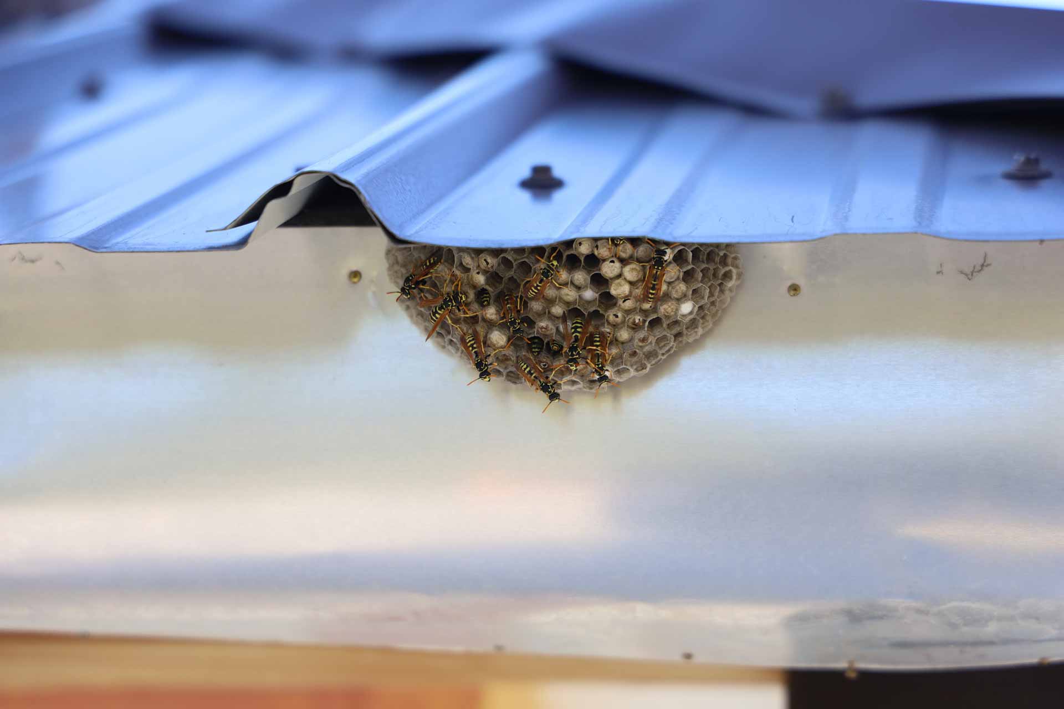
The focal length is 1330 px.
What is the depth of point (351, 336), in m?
0.38
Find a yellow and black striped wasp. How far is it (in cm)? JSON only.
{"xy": [600, 358], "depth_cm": 36.3}
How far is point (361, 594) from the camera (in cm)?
38.1
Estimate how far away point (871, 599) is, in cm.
36.0
